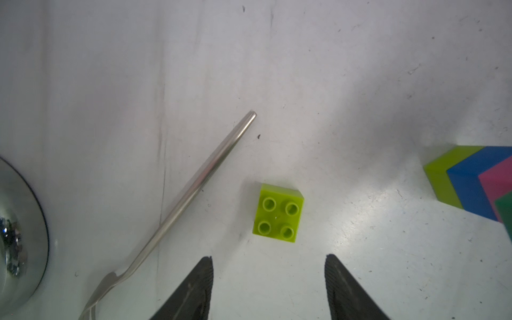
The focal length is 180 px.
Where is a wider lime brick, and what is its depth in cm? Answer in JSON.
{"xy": [281, 201], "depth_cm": 12.3}
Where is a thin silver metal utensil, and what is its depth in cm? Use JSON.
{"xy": [205, 172], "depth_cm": 13.8}
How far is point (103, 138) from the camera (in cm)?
13.6
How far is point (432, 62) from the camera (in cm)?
13.0
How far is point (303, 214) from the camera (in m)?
0.14
